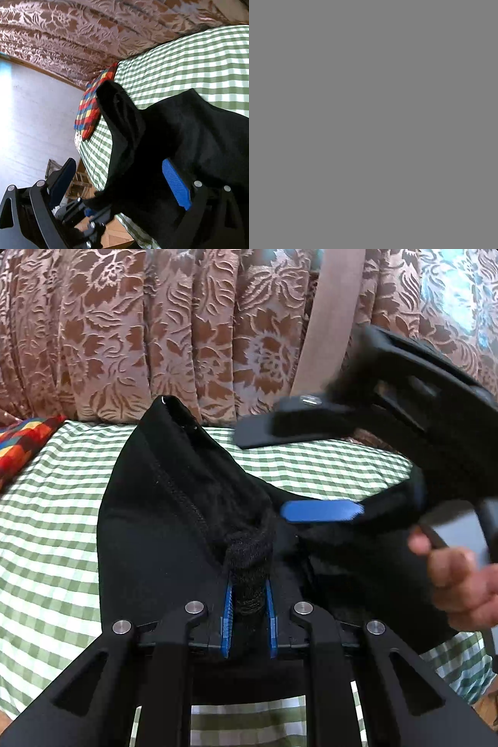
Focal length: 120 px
1. Would you say the bed at x=204, y=67 or the pants at x=204, y=143 is farther from the camera?
bed
2. Would you say the point at x=58, y=80 or the point at x=95, y=33 is farther from the camera?
point at x=58, y=80
3. Would you say the multicoloured checked pillow at x=92, y=107 or the point at x=69, y=98 is farther from the camera?
point at x=69, y=98
4. Would you say the point at x=76, y=95 or the point at x=173, y=182 is farther from the camera?
point at x=76, y=95
